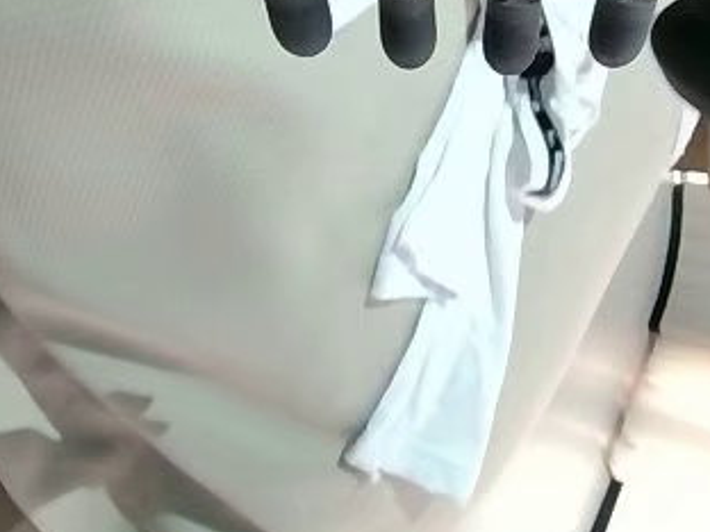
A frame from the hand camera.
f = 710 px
Q1. how far past the surface at (103, 248) is the surface at (392, 353), depth-wise
Report lengths in cm. Just the number.
A1. 5.6

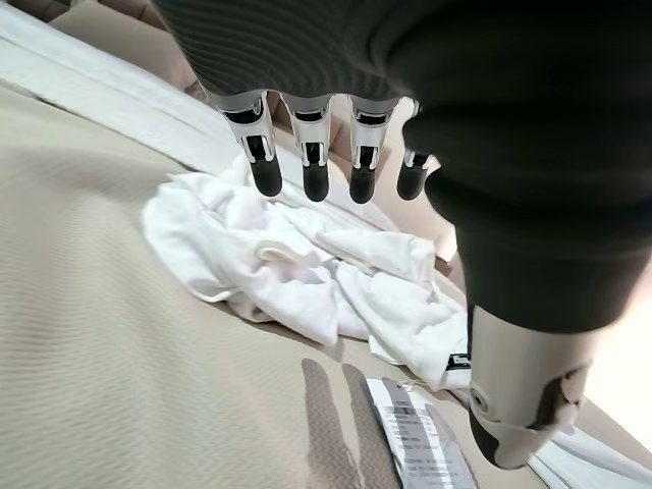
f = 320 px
Q2. how far past the surface at (114, 460) is the surface at (359, 113), depth-wise
Report lengths in cm. Just the number.
A2. 4.0

